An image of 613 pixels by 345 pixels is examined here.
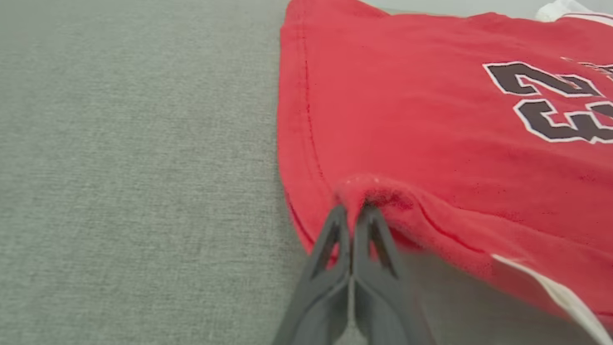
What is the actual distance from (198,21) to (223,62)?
0.248 ft

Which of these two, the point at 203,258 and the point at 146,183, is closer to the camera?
the point at 203,258

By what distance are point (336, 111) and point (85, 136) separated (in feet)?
0.41

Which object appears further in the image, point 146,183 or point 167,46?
point 167,46

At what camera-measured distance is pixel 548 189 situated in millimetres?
180

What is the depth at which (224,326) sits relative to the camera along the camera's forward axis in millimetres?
136

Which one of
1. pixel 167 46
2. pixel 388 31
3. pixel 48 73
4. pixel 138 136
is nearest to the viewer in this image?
pixel 138 136

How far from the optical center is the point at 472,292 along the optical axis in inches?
5.81

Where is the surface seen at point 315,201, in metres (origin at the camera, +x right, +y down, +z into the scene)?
(0.004, 0.012, 0.165)

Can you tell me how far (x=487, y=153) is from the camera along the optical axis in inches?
7.69

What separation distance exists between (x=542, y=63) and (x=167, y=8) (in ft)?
0.96

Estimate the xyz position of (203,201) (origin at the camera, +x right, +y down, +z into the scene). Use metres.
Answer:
(-0.044, 0.012, 0.174)

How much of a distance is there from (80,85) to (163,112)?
0.06 meters

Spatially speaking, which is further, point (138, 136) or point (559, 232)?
point (138, 136)

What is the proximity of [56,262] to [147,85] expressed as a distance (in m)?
0.12

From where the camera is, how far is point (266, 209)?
0.17 metres

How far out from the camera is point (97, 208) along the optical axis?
0.17 meters

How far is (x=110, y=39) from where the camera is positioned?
0.28 metres

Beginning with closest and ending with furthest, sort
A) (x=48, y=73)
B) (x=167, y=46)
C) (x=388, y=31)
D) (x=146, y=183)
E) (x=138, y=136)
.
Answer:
(x=146, y=183) < (x=138, y=136) < (x=48, y=73) < (x=167, y=46) < (x=388, y=31)

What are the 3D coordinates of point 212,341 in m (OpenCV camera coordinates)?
(-0.032, 0.057, 0.133)

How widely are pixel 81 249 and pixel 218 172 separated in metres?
0.06

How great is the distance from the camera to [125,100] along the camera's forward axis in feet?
0.73

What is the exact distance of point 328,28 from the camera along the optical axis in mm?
306
